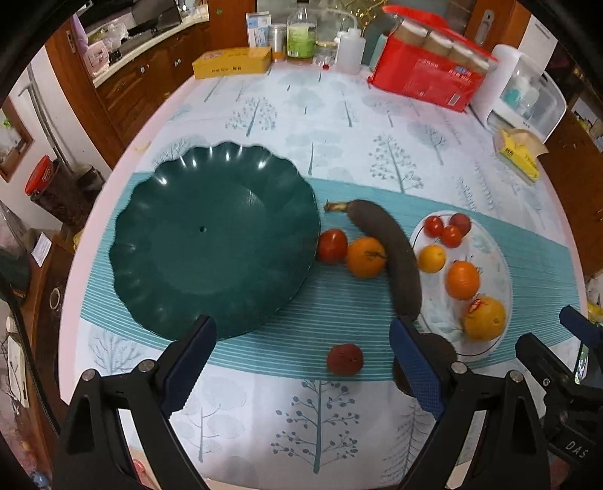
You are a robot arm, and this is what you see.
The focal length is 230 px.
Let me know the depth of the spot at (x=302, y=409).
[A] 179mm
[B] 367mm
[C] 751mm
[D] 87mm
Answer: [A] 179mm
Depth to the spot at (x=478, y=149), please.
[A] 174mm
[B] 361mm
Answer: [B] 361mm
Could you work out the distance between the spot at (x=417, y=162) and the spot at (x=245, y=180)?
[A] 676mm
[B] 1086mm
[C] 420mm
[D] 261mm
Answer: [D] 261mm
